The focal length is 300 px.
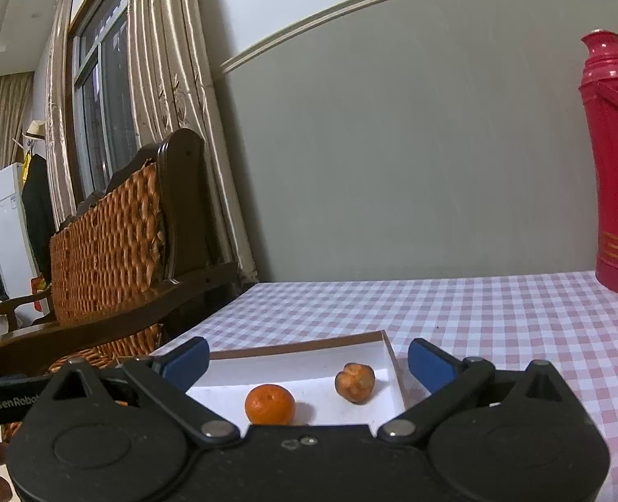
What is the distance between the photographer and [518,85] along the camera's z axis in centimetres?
35.9

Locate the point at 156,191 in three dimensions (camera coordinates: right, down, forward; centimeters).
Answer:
(-33.5, -13.4, 61.4)

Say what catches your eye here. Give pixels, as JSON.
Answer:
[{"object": "box", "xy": [388, 367]}]

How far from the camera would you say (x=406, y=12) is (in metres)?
0.414

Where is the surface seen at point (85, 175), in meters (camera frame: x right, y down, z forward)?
(-1.400, -0.490, 1.520)

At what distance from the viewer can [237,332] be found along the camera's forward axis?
455mm

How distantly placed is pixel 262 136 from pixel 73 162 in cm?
161.1

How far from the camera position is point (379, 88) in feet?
1.607

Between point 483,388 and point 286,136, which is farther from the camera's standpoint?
point 286,136

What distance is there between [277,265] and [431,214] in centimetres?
37.0

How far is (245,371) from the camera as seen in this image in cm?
29.6

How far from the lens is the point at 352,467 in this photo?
0.146 ft

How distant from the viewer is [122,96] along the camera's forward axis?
1108 mm

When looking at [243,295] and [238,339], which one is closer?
[238,339]

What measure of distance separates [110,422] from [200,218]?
66.2 cm

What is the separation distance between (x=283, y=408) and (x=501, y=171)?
46.3cm

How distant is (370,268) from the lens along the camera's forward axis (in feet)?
1.949

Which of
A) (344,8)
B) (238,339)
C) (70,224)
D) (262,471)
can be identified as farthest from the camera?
(70,224)
